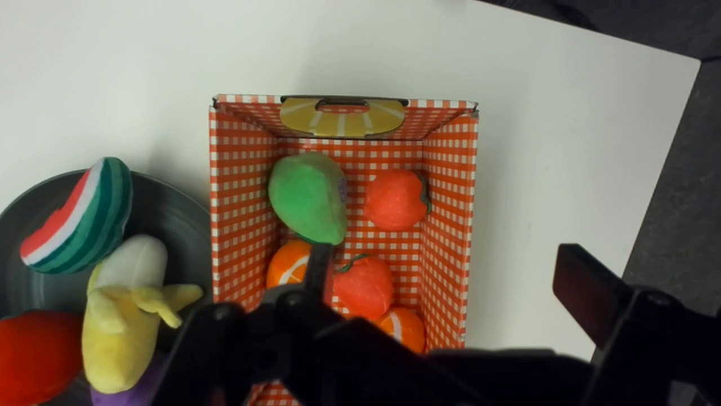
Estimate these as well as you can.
Measured from the camera, the point at <630, 275> is 1180mm away.
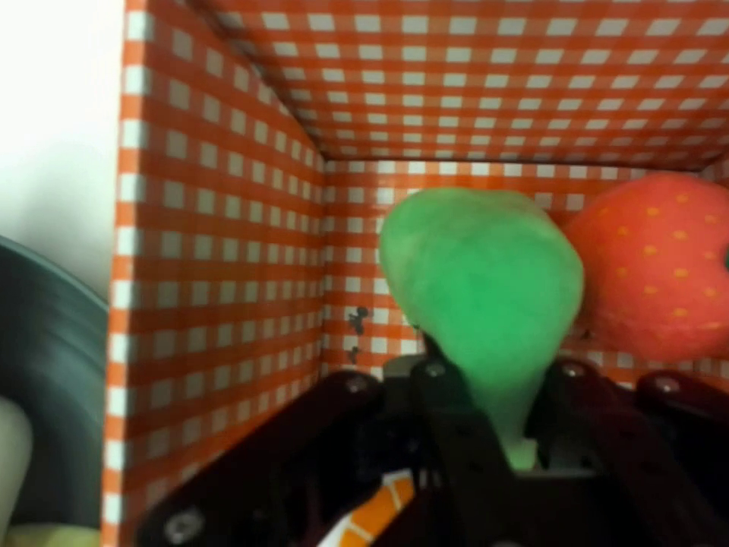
Measured from the camera, the point at <158, 443> is 120mm away.
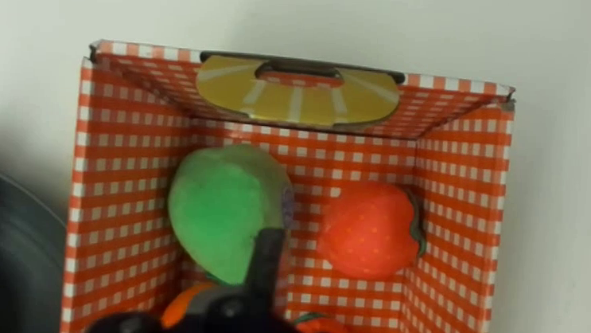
Measured from the camera, the strawberry at pixel <369, 229> is 284mm away.
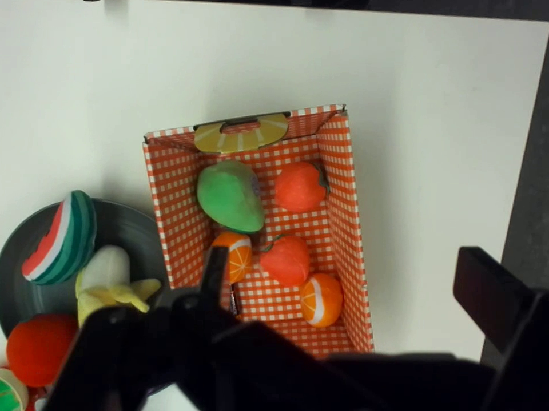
Measured from the camera, the peeled banana at pixel <106, 280> is 448mm away.
